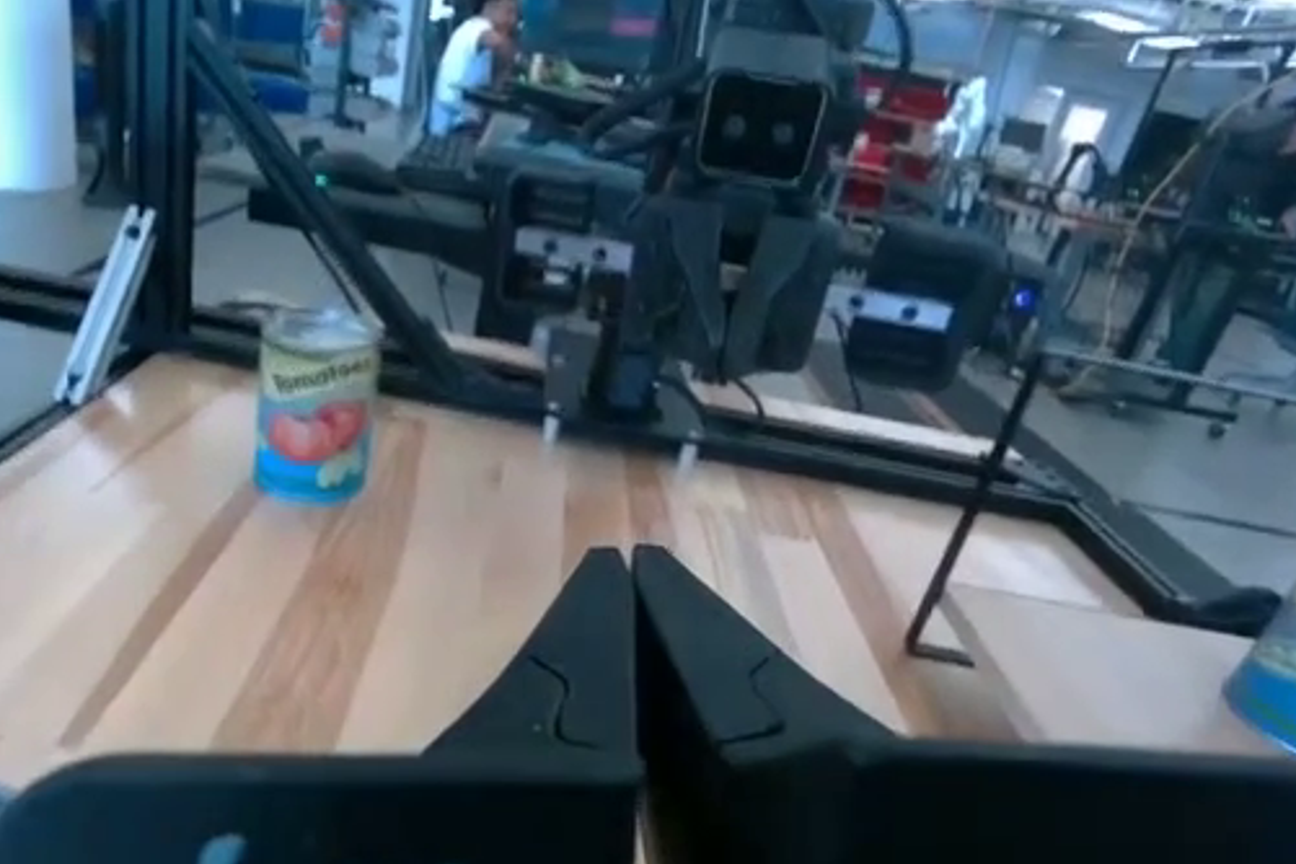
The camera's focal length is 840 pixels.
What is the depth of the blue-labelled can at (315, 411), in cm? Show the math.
Actual span ≈ 10.9 cm
Opposite edges: (310, 500), (322, 311)
Span in pixels = sqrt((322 - 310)^2 + (500 - 311)^2) = 189 px
Depth = focal length * actual span / span in pixels = 840 * 10.9 / 189 = 48.4 cm
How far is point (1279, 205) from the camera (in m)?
3.541
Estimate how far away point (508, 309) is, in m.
0.355
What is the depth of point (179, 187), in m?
0.592
